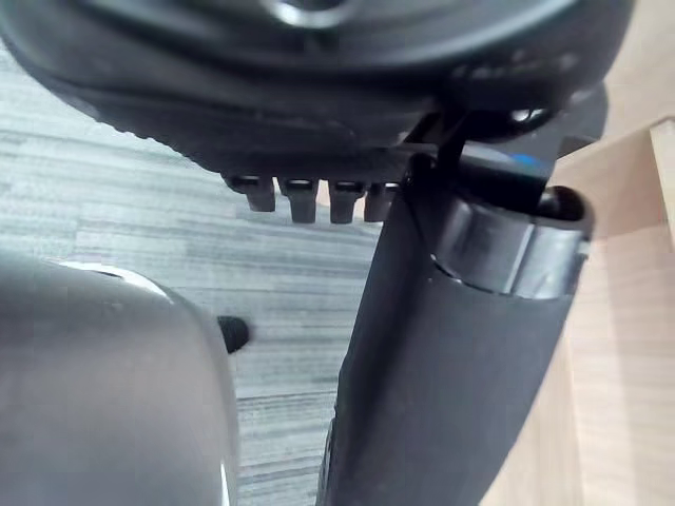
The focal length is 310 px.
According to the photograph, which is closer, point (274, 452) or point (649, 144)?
point (649, 144)

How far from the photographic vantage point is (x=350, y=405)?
5.1cm

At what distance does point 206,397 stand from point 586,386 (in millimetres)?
803

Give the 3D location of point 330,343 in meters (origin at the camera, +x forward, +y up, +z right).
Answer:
(0.596, -0.139, -0.037)

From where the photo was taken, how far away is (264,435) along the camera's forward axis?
52.7cm

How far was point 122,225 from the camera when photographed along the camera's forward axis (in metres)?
0.52

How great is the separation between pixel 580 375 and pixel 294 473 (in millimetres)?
618

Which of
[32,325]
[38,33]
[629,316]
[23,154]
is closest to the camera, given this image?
[38,33]

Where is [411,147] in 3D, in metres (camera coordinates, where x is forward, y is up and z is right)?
(0.063, 0.025, 0.012)

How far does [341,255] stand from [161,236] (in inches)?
12.53

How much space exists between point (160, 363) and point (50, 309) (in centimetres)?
3.5

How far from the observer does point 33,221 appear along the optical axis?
47.5cm

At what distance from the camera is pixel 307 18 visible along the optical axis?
0.03 meters

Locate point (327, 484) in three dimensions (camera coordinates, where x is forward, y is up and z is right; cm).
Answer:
(6.6, -4.5, -0.5)

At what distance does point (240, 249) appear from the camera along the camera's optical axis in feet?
1.88

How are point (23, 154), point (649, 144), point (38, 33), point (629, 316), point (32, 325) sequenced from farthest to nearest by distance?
1. point (629, 316)
2. point (23, 154)
3. point (649, 144)
4. point (32, 325)
5. point (38, 33)

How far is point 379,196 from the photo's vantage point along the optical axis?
120mm

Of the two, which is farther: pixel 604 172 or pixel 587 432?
pixel 587 432

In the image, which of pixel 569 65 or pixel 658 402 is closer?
pixel 569 65

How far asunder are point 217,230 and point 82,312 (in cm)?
51.9

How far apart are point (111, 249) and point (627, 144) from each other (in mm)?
701

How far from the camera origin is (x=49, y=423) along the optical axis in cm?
6.8

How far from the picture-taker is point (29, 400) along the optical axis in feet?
0.21
